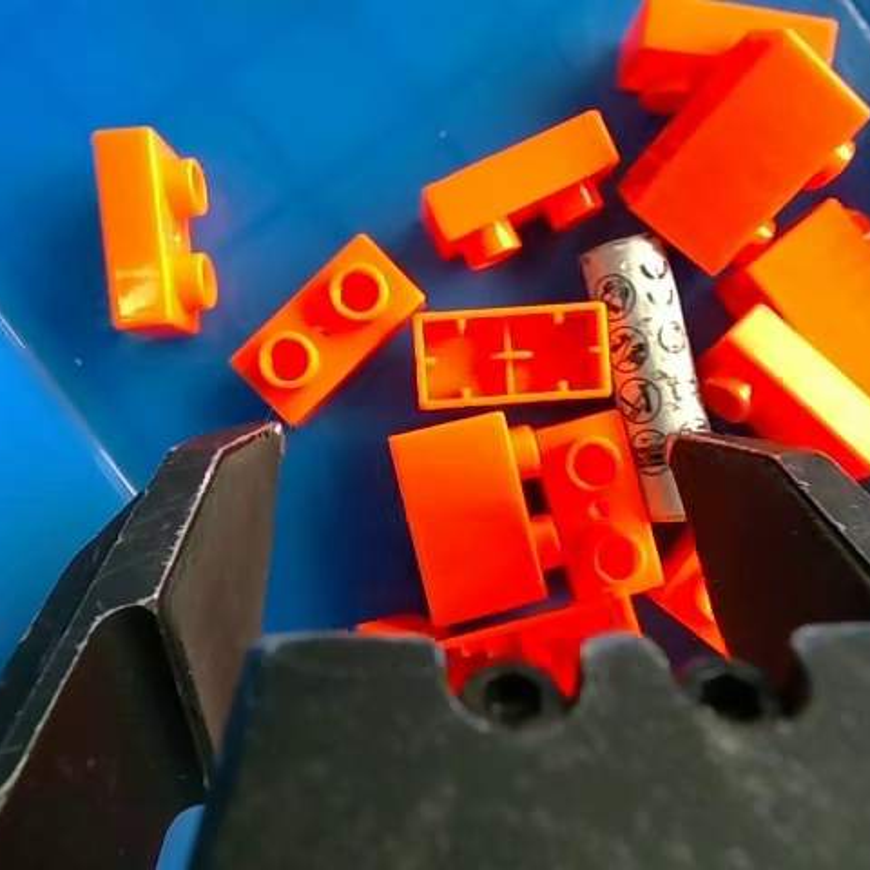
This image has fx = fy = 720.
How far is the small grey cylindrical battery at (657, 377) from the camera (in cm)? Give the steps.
Real size: about 1.3 cm
Edges: (614, 389), (693, 368)
Size in the image = sqrt((693 - 614)^2 + (389 - 368)^2) = 82 px
Depth = focal length * real size / size in the image = 720 * 1.3 / 82 = 11.4 cm
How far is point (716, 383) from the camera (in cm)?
11.7
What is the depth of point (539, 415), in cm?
12.8
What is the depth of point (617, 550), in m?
0.12
